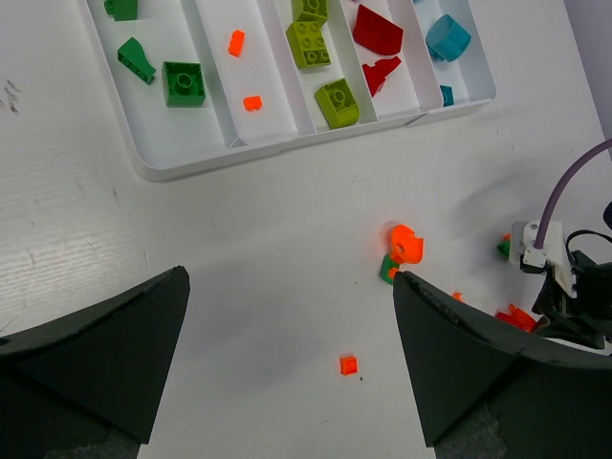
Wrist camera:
**The small dark green lego located at (184, 81) sideways from the fingers: how far?**
From here, 4.1 inches to the left.

**What is the separation between the fingertips and the white tray located at (175, 142)?**
The white tray located at (175, 142) is 9.4 inches away.

